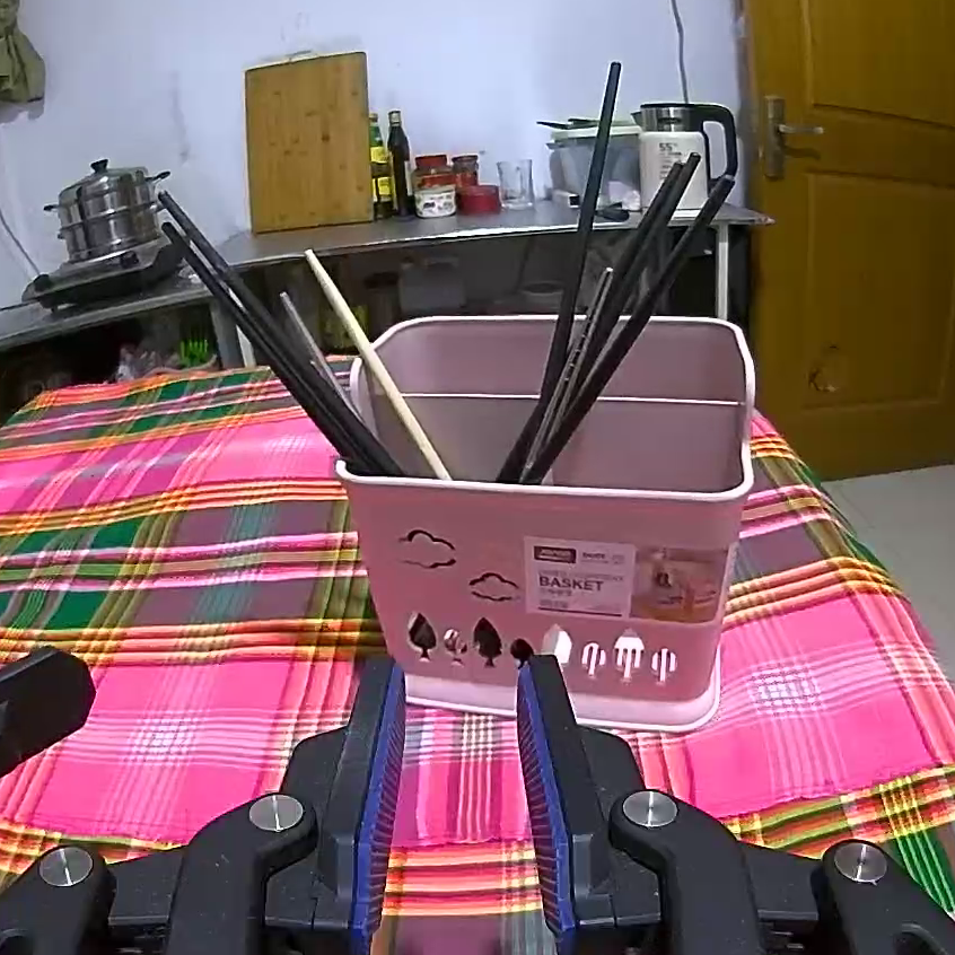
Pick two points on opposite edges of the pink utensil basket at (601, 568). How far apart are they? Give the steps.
Actual size ≈ 13.6 cm
Opposite edges: (354, 520), (739, 526)
Size in the image = sqrt((739 - 354)^2 + (526 - 520)^2) = 385 px
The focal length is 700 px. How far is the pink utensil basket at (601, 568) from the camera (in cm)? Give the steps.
Distance from the camera = focal length * actual size / size in the image = 700 * 13.6 / 385 = 24.7 cm
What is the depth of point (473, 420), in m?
0.270
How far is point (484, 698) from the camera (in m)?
0.285
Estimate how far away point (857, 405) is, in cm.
158.3
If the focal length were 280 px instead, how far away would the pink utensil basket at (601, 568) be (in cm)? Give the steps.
Distance from the camera = focal length * actual size / size in the image = 280 * 13.6 / 385 = 9.9 cm
